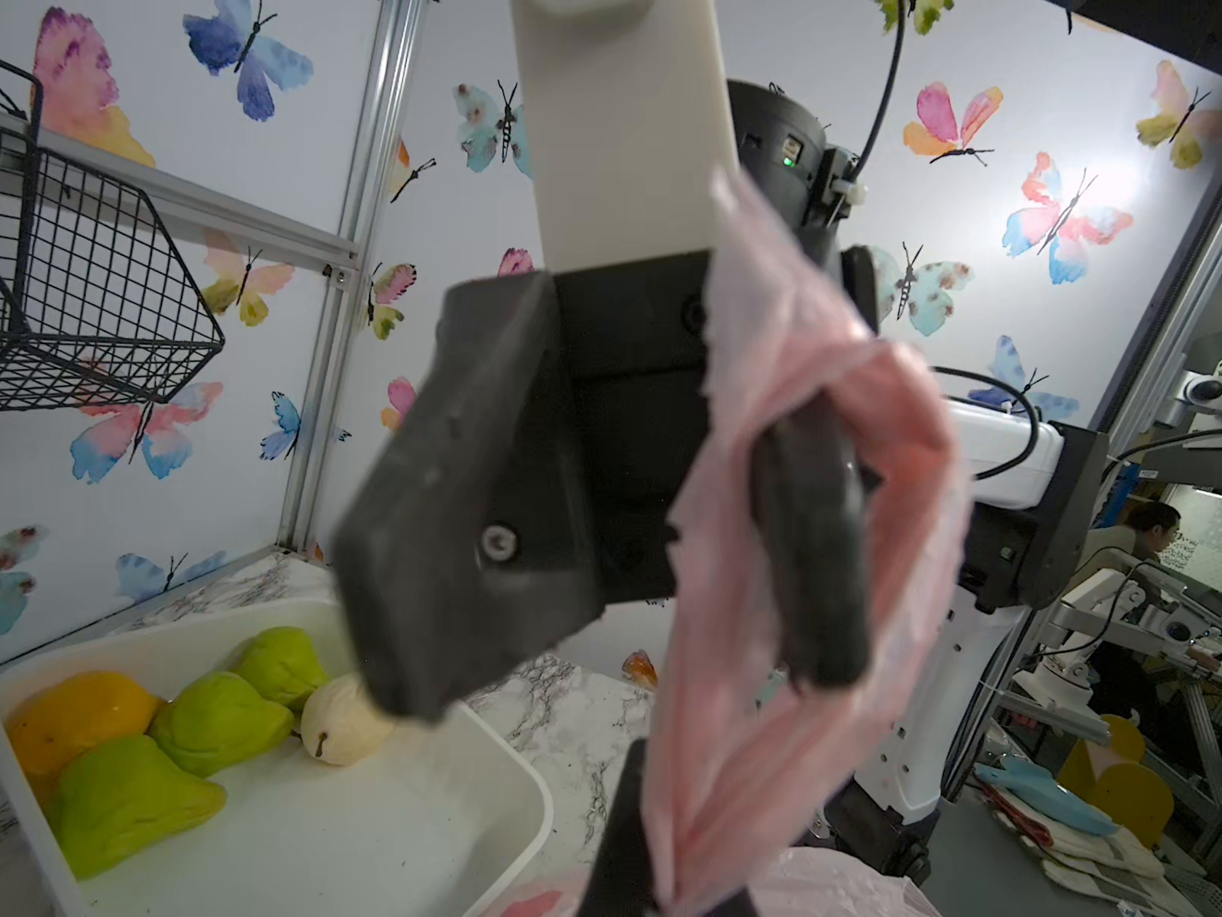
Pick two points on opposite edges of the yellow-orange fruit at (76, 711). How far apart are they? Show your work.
Actual size ≈ 5.1 cm
Opposite edges: (59, 683), (97, 744)
Size in pixels = √((97 - 59)² + (744 - 683)²) = 72 px
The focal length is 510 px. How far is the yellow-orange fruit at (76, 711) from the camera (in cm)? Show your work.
Depth = focal length × actual size / size in pixels = 510 × 5.1 / 72 = 36.1 cm
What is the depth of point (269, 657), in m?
0.457
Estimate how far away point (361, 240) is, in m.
0.685
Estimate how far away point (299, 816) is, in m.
0.403
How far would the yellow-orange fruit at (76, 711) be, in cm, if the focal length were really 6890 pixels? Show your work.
Depth = focal length × actual size / size in pixels = 6890 × 5.1 / 72 = 488.0 cm
